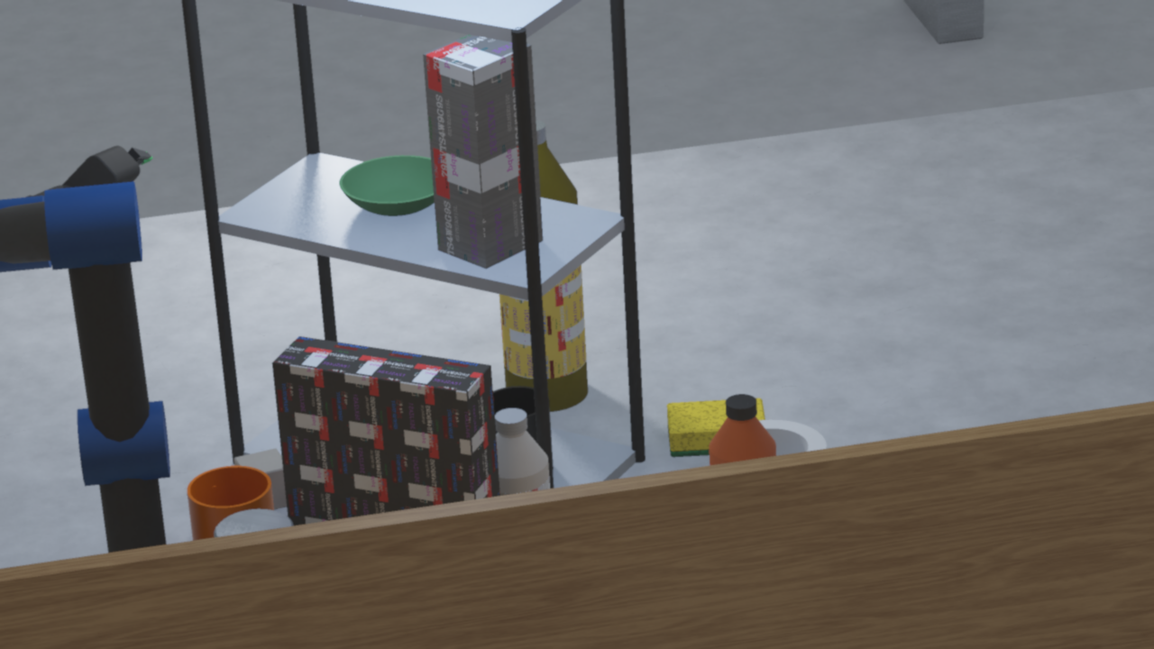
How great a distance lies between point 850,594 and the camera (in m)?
2.779

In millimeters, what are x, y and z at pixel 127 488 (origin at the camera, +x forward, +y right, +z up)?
(3121, -418, -152)

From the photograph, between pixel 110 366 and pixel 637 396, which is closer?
pixel 110 366

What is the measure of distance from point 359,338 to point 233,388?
1.006 ft

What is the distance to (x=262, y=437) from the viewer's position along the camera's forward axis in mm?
3488

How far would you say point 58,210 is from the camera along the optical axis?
2955mm

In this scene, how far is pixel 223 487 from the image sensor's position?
3.248 metres

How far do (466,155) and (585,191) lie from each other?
2.808 feet

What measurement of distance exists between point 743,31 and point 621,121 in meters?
2.969

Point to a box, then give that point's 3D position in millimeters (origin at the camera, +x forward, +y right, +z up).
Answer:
(477,150), at (3157, -94, 164)

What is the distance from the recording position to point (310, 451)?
310.3 centimetres

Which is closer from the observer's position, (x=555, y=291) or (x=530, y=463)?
(x=530, y=463)

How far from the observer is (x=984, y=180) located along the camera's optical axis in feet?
13.093

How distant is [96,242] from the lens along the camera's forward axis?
2958mm

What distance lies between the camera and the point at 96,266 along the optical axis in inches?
117.40

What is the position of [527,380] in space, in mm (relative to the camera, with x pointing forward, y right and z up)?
(3521, -52, -59)

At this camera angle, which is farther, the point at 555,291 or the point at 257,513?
the point at 555,291

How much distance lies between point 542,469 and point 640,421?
0.776 ft
